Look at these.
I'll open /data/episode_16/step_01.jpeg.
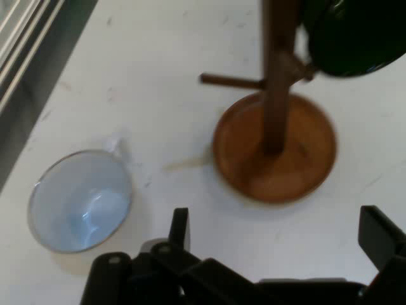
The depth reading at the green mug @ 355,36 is two hundred fifty-nine millimetres.
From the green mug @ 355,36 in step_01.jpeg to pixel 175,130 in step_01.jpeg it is three hundred three millimetres.
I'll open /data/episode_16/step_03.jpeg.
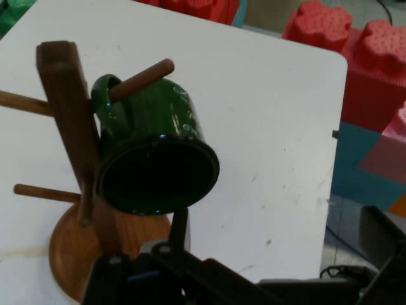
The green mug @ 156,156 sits three hundred twenty-six millimetres from the camera.
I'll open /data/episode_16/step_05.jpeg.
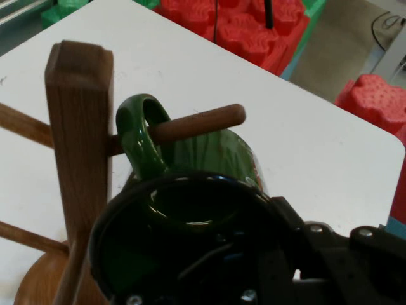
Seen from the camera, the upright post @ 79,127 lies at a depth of one hundred fifty-eight millimetres.
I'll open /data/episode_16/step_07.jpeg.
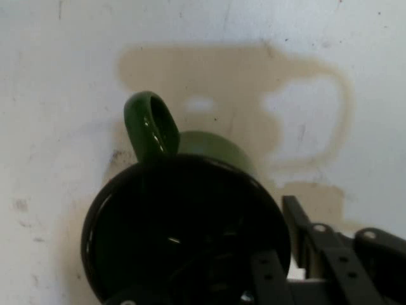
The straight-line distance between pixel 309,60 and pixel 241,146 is sixty-two millimetres.
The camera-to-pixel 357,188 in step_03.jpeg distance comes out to one thousand one hundred seventy-two millimetres.
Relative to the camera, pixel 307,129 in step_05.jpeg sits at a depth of six hundred fourteen millimetres.
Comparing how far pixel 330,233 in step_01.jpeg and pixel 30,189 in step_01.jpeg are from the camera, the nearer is pixel 330,233 in step_01.jpeg.
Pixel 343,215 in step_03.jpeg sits one thousand two hundred thirteen millimetres from the camera.
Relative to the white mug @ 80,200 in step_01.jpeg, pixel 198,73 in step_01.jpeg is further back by seventy-nine millimetres.
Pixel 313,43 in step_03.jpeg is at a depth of eight hundred thirty-five millimetres.
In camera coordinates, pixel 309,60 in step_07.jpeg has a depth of two hundred fifteen millimetres.
